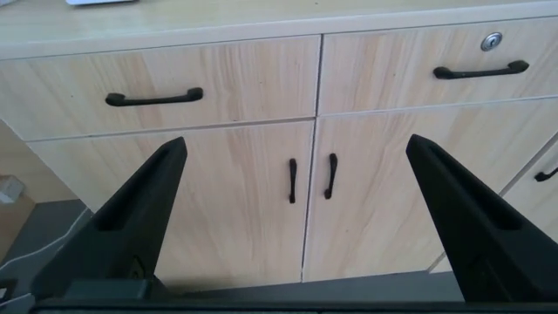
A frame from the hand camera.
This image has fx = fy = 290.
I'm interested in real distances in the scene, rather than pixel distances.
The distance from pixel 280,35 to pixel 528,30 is 35.1 cm.
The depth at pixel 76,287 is 6.0 cm.
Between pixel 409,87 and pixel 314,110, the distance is 15.2 cm.
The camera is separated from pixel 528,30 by 39.9 cm.
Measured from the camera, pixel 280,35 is 35.7 cm away.
